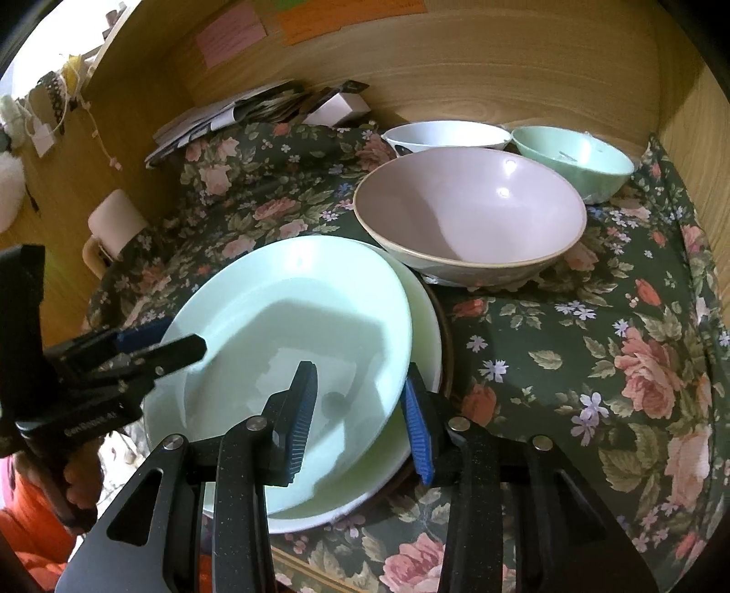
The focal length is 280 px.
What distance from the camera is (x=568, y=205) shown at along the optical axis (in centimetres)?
14.0

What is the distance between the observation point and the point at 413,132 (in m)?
0.309

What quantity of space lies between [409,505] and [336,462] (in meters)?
0.047

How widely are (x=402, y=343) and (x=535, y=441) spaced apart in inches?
2.67

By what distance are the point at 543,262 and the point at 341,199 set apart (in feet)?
0.763

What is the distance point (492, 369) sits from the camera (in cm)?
13.5

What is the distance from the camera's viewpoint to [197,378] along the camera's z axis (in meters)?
0.164

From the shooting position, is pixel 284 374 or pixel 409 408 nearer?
pixel 409 408

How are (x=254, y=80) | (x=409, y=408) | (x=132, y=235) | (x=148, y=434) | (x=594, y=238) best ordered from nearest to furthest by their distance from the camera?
(x=409, y=408), (x=148, y=434), (x=594, y=238), (x=132, y=235), (x=254, y=80)

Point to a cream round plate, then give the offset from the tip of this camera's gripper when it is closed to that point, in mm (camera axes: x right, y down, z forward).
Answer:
[424, 319], offset (32, -28, 8)

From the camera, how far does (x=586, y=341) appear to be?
123mm

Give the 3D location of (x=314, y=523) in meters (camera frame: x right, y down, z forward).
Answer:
(-0.017, 0.089, 0.086)

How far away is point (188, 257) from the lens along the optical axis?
1.063 ft

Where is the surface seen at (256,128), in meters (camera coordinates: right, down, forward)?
(-0.128, -0.221, 0.293)

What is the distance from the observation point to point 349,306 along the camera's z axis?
157 millimetres

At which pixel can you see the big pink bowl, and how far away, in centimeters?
(470,214), 21.1 centimeters

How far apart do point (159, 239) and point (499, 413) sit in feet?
1.534

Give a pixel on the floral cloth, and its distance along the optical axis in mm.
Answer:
[593,365], 112 mm

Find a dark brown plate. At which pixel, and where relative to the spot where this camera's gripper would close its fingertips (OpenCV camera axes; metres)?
(445, 329), offset (0.044, -0.023, 0.011)

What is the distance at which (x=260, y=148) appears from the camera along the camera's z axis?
30.9 centimetres

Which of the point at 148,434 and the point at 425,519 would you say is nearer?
the point at 425,519
